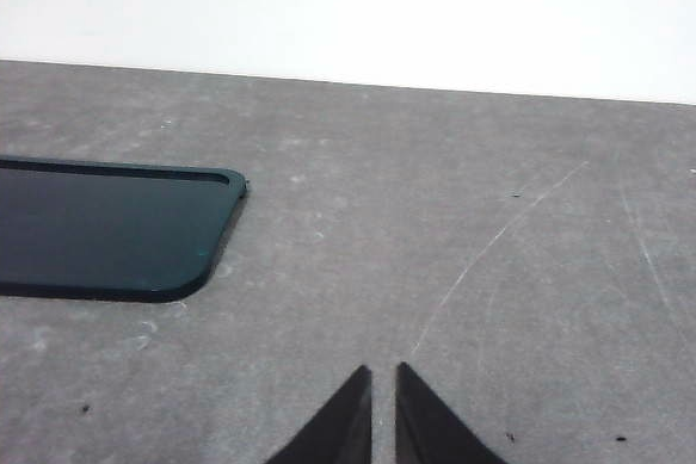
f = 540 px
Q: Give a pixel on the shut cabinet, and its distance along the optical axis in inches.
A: No shut cabinet in view, so I can't say.
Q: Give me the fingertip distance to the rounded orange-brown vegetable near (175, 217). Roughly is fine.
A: I can't answer that: there isn't a rounded orange-brown vegetable in the photo.
